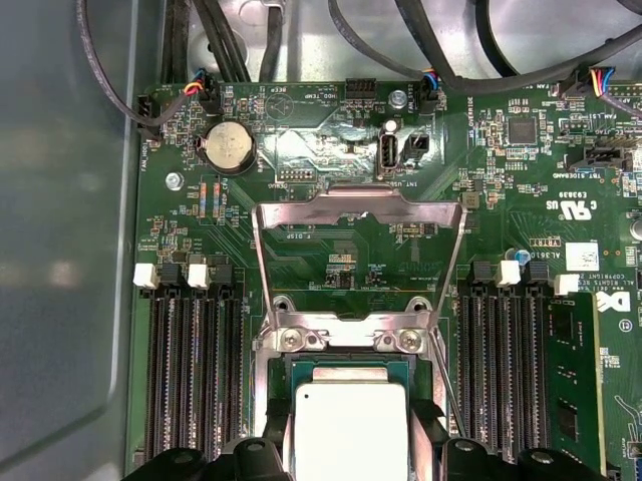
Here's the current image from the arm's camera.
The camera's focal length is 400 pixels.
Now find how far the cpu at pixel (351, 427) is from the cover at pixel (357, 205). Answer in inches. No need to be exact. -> Around 3in.
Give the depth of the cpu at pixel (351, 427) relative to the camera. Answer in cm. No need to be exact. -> Around 14cm.
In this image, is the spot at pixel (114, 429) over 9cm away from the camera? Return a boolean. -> true
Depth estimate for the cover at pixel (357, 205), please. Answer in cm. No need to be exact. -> I'd estimate 16cm.
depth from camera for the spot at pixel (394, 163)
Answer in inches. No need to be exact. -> Maybe 6in.
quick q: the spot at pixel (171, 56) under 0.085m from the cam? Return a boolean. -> false
